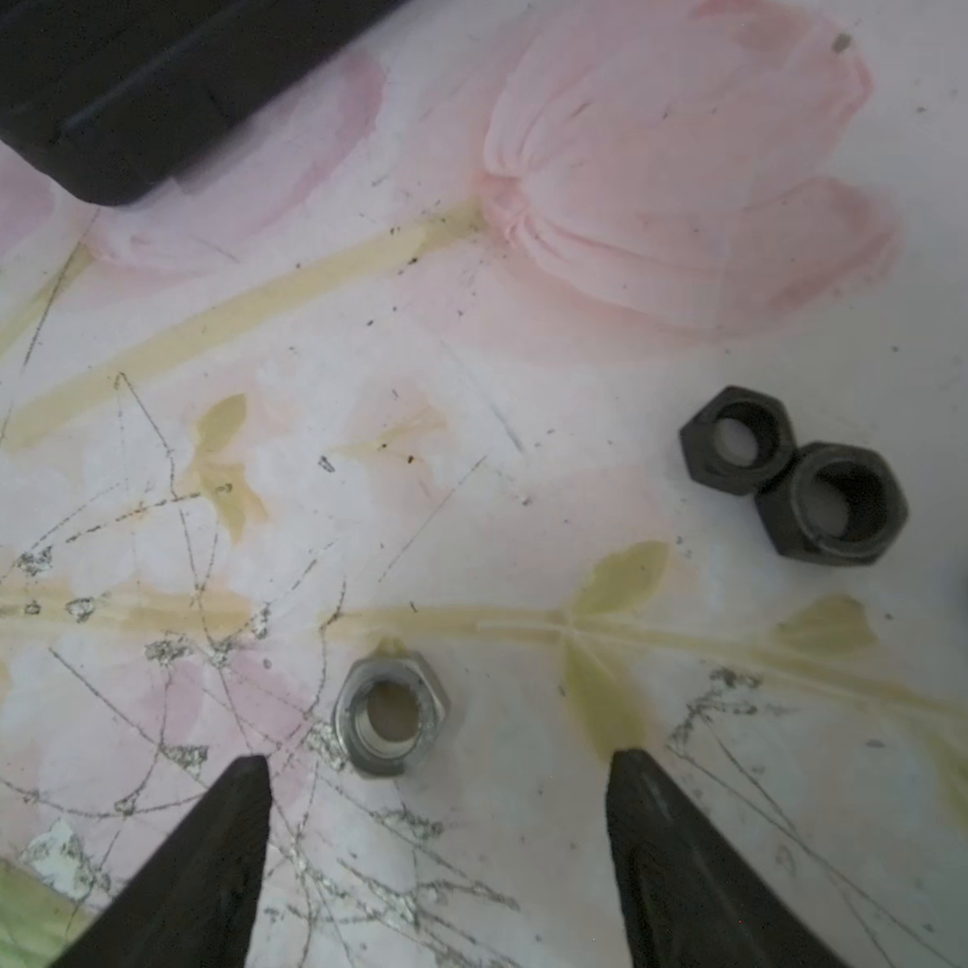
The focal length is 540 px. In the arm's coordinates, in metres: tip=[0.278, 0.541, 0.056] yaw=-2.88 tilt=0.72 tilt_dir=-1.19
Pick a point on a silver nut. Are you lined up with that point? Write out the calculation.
Silver nut: pixel (393, 716)
Where the gripper would land if lowered vertically: (452, 743)
Error right in the image: about -0.013 m
Error up in the image: about 0.007 m
Image right, in the arm's axes = (cos(yaw), sin(yaw)) = (cos(-2.88), sin(-2.88)) = (-0.966, -0.259)
Image up, in the arm's axes = (-sin(yaw), cos(yaw)) = (0.259, -0.966)
Move = error right * image right + error up * image up = -0.013 * (-0.966, -0.259) + 0.007 * (0.259, -0.966) = (0.014, -0.003) m
New position = tip + move = (0.278, 0.541) + (0.014, -0.003) = (0.292, 0.538) m
Length of the move = sqrt(0.014^2 + (-0.003)^2) = 0.014 m
Lined up (within 0.02 m)? 0.014 < 0.02, so yes
